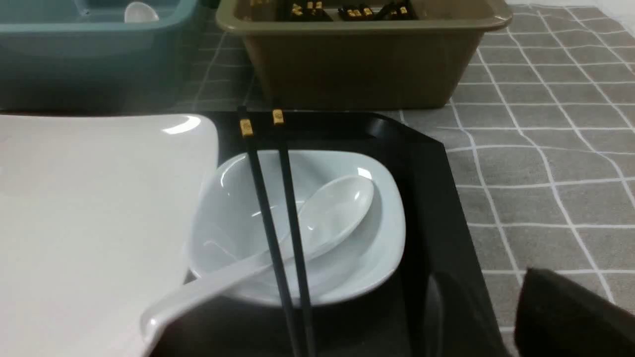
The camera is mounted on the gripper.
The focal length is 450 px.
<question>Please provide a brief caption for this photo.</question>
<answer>Tableware on a black tray beside a patterned cloth</answer>
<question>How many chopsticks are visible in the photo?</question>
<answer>Two chopsticks are visible.</answer>
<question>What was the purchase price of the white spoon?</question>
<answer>The price of the spoon cannot be determined from the photo.</answer>
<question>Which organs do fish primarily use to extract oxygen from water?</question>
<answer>Fish primarily use their gills to extract oxygen from water.</answer>
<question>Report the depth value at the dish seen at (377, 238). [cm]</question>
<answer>27.5 centimeters</answer>
